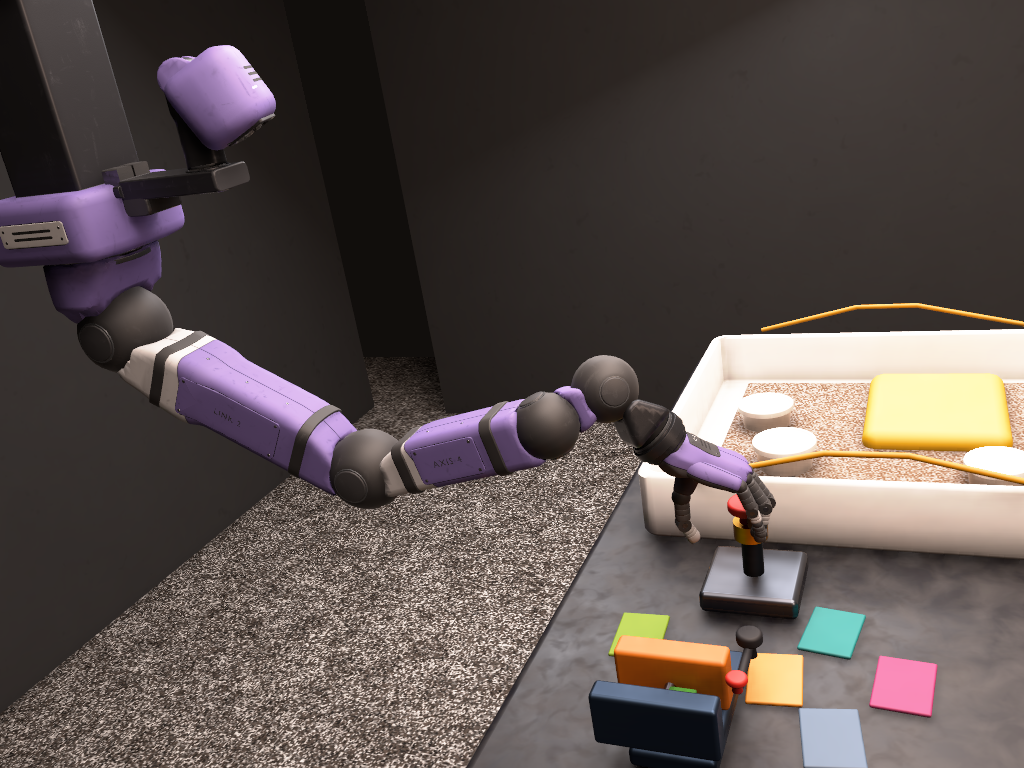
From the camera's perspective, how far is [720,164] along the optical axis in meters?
3.167

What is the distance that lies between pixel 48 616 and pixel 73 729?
0.379 meters

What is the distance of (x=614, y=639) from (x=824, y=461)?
0.495 m

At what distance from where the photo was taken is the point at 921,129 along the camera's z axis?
290.3 centimetres

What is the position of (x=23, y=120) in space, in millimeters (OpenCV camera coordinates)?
(-561, -302, 1100)

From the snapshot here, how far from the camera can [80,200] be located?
1.087 metres

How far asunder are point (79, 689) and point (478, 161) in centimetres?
213.7

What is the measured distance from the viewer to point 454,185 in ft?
11.683

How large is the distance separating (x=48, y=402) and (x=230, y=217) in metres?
0.976

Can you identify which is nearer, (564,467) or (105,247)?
(105,247)

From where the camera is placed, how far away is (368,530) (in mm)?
3132

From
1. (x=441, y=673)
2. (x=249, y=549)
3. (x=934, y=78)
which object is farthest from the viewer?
(x=249, y=549)

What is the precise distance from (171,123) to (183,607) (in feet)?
4.989

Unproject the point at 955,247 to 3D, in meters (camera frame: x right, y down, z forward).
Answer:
(1.385, -0.426, 2.995)

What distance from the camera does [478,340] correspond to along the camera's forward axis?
12.414 ft

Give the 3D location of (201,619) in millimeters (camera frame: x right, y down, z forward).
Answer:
(-902, 684, 2786)

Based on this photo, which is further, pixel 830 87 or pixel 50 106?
pixel 830 87

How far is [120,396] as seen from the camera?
288.1 centimetres

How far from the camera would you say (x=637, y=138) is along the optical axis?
10.620 ft

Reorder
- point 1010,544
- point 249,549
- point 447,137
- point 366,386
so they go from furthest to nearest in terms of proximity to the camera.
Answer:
point 366,386 > point 447,137 > point 249,549 > point 1010,544

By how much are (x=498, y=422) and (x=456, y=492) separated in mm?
2264

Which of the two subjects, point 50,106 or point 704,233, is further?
point 704,233

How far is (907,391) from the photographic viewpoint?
158.1 centimetres
